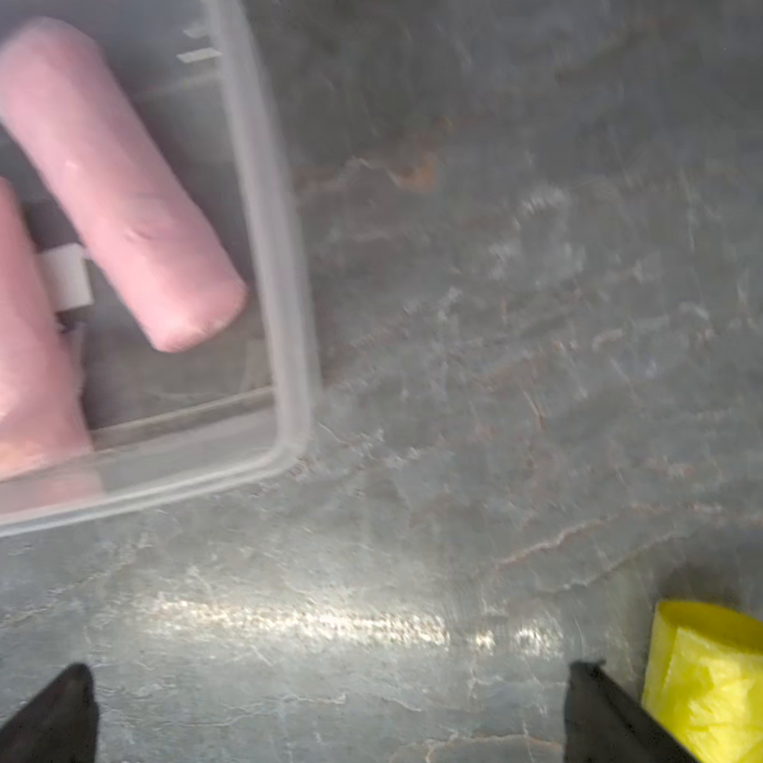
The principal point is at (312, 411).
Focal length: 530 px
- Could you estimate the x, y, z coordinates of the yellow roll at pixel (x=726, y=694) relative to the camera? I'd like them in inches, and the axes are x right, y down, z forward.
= (5.9, 4.0, 7.7)
